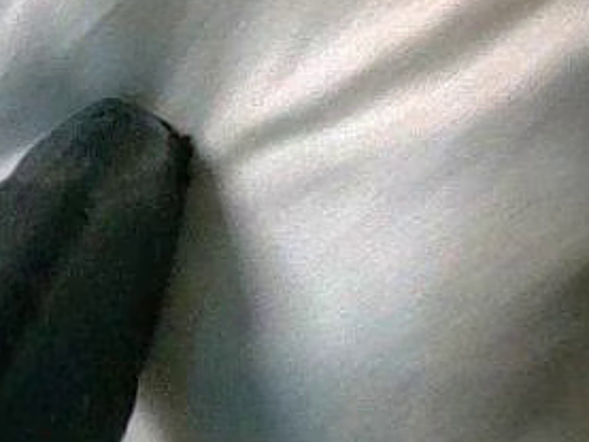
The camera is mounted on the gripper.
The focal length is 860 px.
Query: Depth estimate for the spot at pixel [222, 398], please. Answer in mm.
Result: 95
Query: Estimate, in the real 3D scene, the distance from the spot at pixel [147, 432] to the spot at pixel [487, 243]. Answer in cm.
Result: 4.3
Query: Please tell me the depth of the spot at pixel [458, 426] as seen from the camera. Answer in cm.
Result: 8.9
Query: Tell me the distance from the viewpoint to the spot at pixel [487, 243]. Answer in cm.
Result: 8.3
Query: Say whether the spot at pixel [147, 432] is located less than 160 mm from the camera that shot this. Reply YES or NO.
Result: YES
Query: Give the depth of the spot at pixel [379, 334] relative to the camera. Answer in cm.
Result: 8.7
